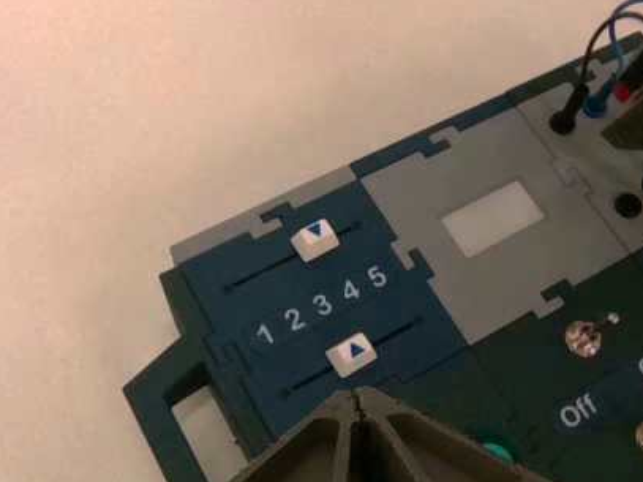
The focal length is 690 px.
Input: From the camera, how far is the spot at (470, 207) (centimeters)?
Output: Approximately 34.5 cm.
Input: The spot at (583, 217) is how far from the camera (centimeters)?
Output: It's roughly 34.8 cm from the lens.
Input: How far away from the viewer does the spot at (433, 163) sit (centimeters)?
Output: The spot at (433, 163) sits about 35.4 cm away.
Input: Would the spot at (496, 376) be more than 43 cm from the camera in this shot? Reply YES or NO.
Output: NO
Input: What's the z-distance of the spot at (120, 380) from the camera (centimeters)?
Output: That's 37.6 cm.
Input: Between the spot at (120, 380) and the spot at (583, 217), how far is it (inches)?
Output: Approximately 10.3 in.
